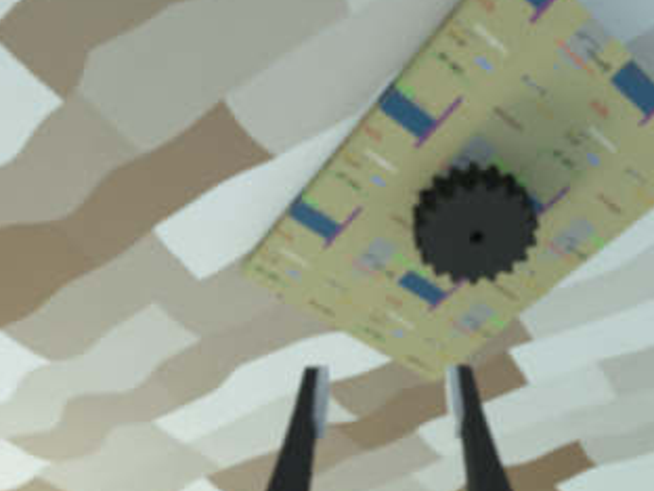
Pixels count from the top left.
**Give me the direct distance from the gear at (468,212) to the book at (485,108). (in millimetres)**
~40 millimetres

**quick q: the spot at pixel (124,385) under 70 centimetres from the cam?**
Yes

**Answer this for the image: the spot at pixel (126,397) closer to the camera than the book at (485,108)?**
No

